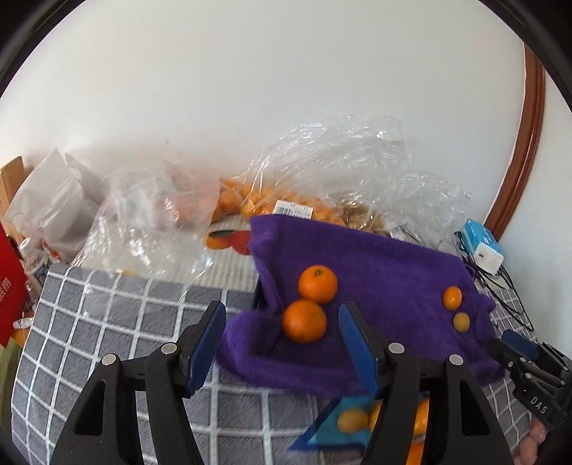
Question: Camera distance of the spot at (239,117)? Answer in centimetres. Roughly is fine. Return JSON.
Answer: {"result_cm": 33}

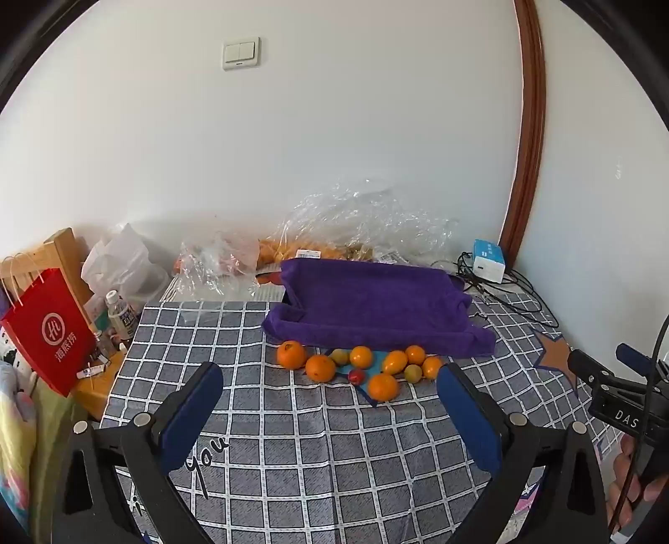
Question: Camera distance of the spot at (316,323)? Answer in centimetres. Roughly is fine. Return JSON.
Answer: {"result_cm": 43}

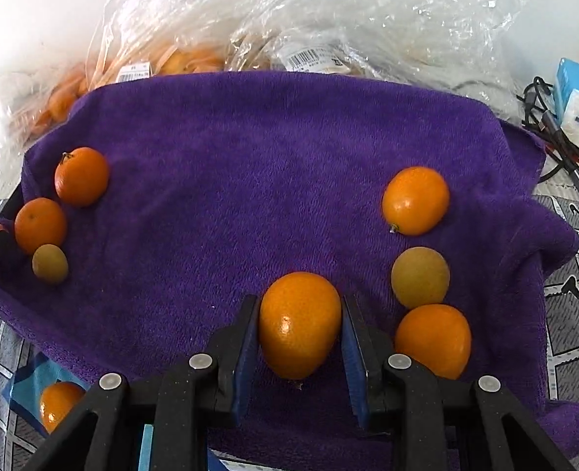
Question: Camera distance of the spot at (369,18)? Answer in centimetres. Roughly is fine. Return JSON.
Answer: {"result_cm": 21}

